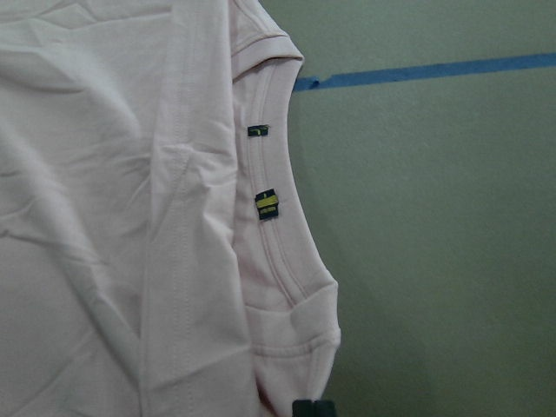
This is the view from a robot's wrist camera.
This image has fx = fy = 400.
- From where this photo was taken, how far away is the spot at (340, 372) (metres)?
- approximately 0.190 metres
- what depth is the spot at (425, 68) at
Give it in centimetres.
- approximately 25.3 centimetres
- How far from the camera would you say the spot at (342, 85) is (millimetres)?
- approximately 252 millimetres
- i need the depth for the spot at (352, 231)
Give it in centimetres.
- approximately 21.7 centimetres
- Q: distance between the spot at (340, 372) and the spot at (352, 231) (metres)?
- approximately 0.071 metres
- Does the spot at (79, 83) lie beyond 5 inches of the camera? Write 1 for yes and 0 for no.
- 1
